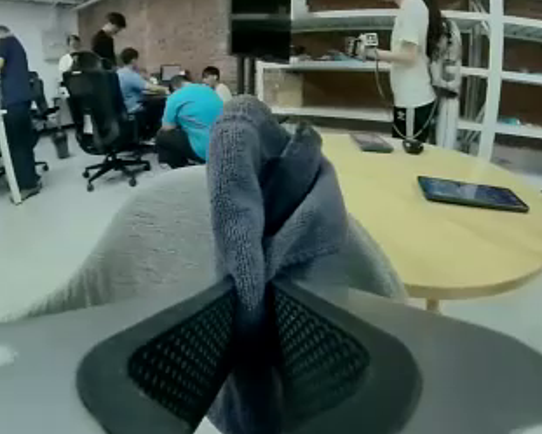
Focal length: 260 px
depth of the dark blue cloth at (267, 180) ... 4.3 inches
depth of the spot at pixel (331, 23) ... 74.9 inches
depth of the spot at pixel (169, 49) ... 118.0 inches
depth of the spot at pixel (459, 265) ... 8.7 inches
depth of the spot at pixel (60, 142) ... 102.7 inches
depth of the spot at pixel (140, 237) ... 9.9 inches
